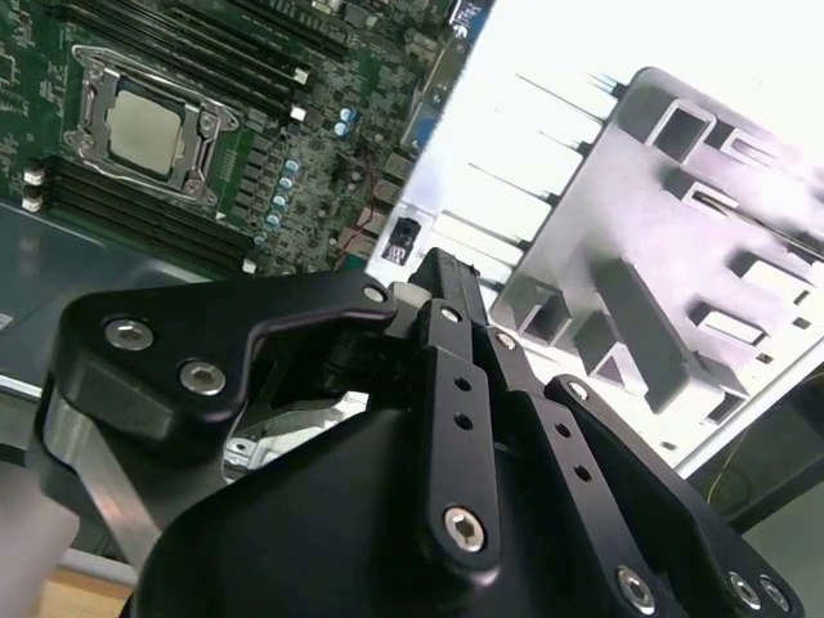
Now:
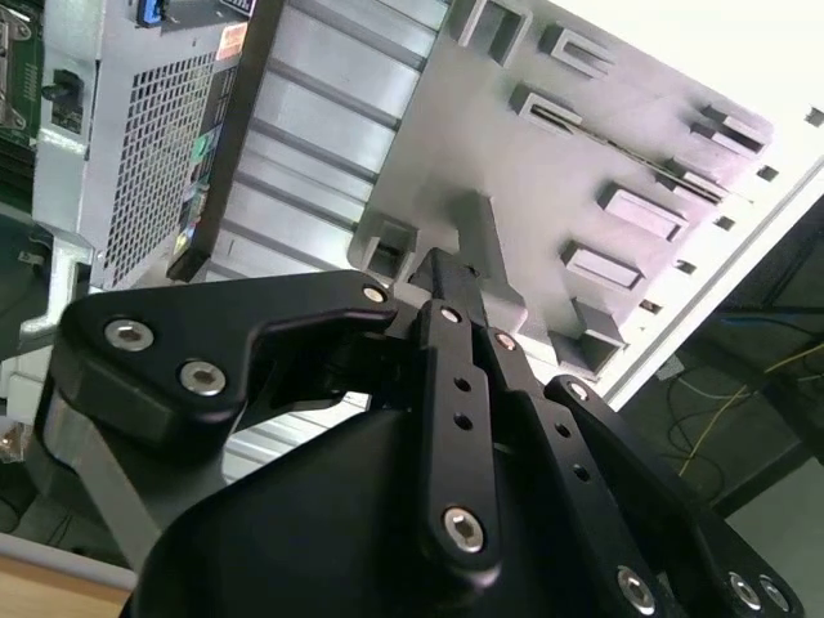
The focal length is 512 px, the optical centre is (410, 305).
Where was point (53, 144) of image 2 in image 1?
[375, 274]
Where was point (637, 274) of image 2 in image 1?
[762, 333]
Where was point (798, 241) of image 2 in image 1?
out of view
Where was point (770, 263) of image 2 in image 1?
hidden
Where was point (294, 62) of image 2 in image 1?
hidden
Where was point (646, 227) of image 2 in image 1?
[776, 292]
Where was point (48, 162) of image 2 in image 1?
hidden
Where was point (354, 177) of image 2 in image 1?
[506, 244]
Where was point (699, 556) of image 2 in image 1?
on the gripper
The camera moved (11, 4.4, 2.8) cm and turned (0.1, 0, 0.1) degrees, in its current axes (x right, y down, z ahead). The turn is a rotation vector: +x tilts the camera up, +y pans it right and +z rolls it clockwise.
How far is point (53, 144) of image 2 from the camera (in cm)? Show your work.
In image 1: (375, 274)
Lens distortion: small
Without the rotation = (375, 274) rotated by (-0.1, 0, -0.1) degrees = (375, 275)
Parallax in x = 375 - 53 = 322 px
Pixels from centre = 375 - 410 = -35 px
Depth = (focal length × move right - pixels from centre × move ahead) / parallax = (512 × 11 - (-35) × 2.8) / 322 = (5632 - (-98)) / 322 = 5730 / 322 = 17.8 cm
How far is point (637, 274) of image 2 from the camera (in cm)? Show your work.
In image 1: (762, 333)
Lens distortion: small
Without the rotation = (762, 333) rotated by (-0.1, 0, -0.1) degrees = (762, 333)
Parallax in x = 762 - 637 = 125 px
Pixels from centre = 762 - 410 = 352 px
Depth = (focal length × move right - pixels from centre × move ahead) / parallax = (512 × 11 - 352 × 2.8) / 125 = (5632 - 985.6) / 125 = 4646.4 / 125 = 37.2 cm
